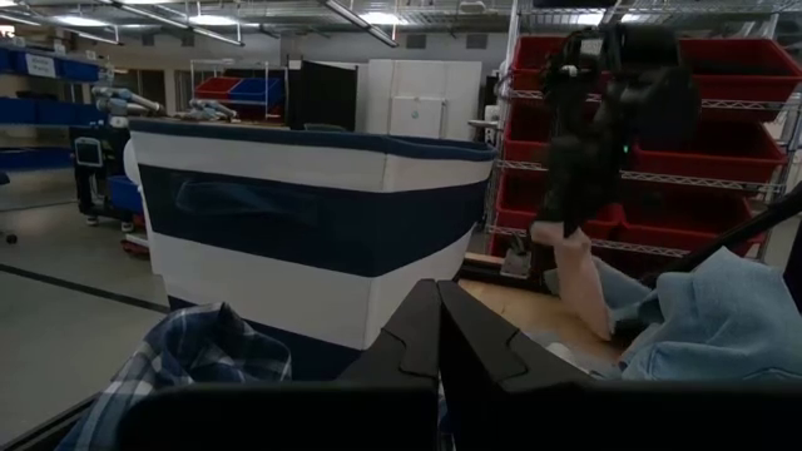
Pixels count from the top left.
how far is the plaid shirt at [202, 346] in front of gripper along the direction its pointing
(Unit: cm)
6.3 cm ahead.

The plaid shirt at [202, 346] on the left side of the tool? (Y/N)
Y

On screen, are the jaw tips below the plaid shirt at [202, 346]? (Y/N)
N.

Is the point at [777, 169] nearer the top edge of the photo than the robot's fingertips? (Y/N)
Y.

